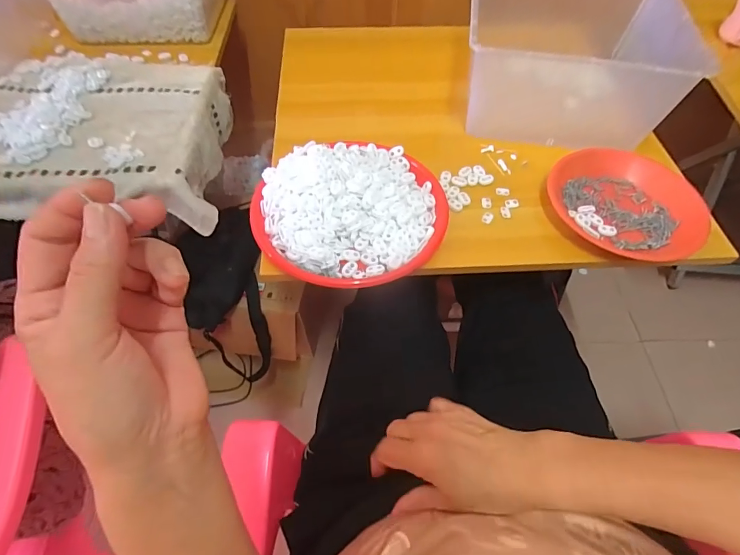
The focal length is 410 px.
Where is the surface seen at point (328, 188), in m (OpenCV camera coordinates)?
(-0.050, -0.108, 0.495)

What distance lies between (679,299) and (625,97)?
66.0cm

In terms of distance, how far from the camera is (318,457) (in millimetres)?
568

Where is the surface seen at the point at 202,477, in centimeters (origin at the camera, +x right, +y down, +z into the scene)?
(-8.5, 10.1, 20.6)

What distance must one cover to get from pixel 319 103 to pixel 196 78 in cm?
20.6

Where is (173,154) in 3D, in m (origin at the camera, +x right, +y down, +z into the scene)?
(-0.276, -0.173, 0.571)

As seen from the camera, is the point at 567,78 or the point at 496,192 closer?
the point at 496,192

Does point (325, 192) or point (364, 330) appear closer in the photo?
point (325, 192)

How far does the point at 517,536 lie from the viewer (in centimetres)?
28.2

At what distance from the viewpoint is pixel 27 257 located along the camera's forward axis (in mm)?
179

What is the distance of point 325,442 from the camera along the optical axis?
0.578m

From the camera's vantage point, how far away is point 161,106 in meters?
0.637

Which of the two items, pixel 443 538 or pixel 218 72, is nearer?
pixel 443 538

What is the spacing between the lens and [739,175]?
1.122 metres

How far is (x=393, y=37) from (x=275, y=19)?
0.429 meters

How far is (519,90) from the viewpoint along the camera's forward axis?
0.716 m

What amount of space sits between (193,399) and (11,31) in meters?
0.848

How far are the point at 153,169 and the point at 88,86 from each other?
224 millimetres

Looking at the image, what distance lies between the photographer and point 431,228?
0.497m

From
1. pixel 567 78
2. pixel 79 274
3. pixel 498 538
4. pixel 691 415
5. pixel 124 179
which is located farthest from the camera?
pixel 691 415

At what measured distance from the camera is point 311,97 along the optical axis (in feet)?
2.217

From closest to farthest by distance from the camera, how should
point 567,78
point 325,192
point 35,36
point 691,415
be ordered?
point 325,192
point 567,78
point 35,36
point 691,415

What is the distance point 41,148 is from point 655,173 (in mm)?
832
